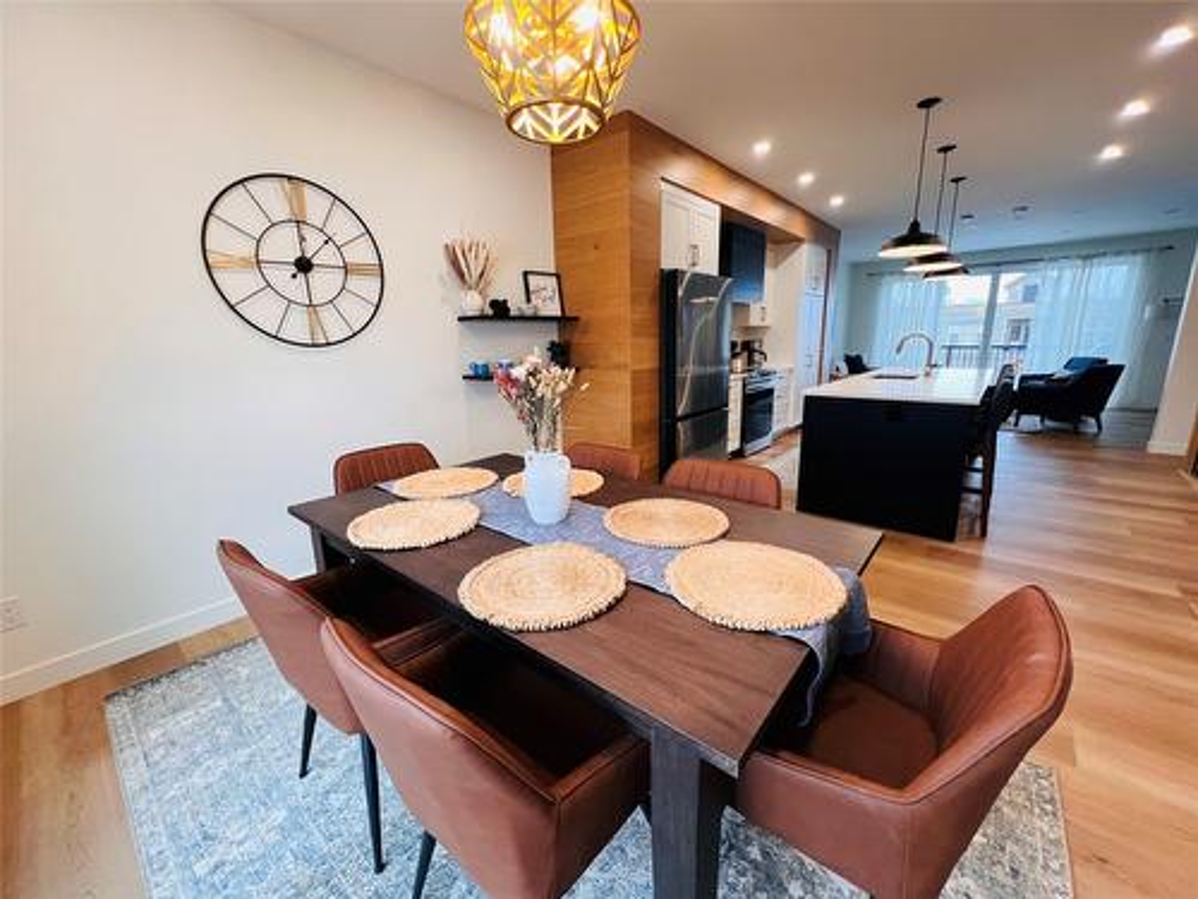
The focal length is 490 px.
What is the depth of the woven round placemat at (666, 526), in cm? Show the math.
Edge pixels: (604, 523), (729, 523)
True size ≈ 37.4 cm
Size in the image = 729 − 604 = 125 px
Depth = focal length × true size ÷ size in the image = 490 × 37.4 ÷ 125 = 146.6 cm
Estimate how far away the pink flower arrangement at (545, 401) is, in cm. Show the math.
Edge pixels: (540, 352), (540, 450)
True size ≈ 28.3 cm
Size in the image = 450 − 352 = 98 px
Depth = focal length × true size ÷ size in the image = 490 × 28.3 ÷ 98 = 141.5 cm
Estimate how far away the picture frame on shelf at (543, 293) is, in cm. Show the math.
Edge pixels: (543, 270), (543, 316)
True size ≈ 32.8 cm
Size in the image = 316 − 270 = 46 px
Depth = focal length × true size ÷ size in the image = 490 × 32.8 ÷ 46 = 349.4 cm
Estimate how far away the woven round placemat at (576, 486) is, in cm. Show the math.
Edge pixels: (501, 483), (604, 482)
True size ≈ 39.1 cm
Size in the image = √((604 − 501)² + (483 − 482)²) = 103 px
Depth = focal length × true size ÷ size in the image = 490 × 39.1 ÷ 103 = 186.0 cm
